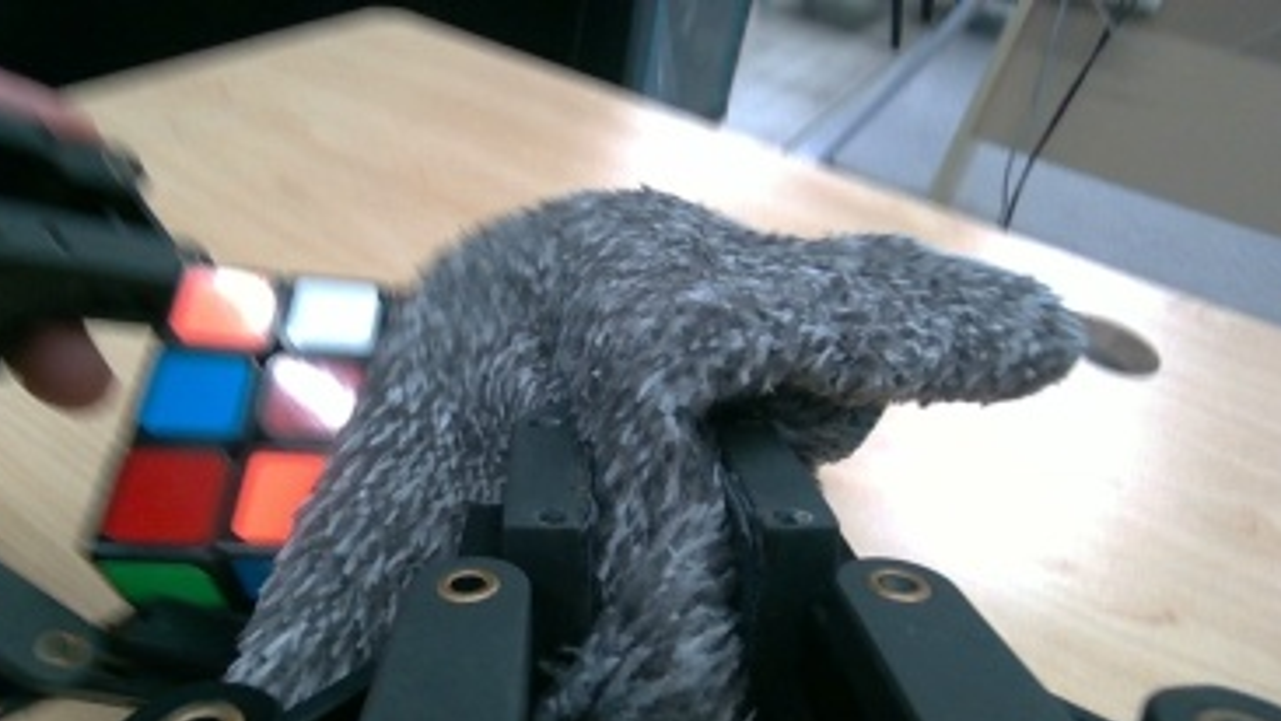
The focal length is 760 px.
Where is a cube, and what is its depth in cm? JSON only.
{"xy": [229, 428], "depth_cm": 11.7}
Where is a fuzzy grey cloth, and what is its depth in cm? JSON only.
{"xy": [712, 330], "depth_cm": 8.9}
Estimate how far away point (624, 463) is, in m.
0.09
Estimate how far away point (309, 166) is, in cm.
41.0
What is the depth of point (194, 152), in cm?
40.8
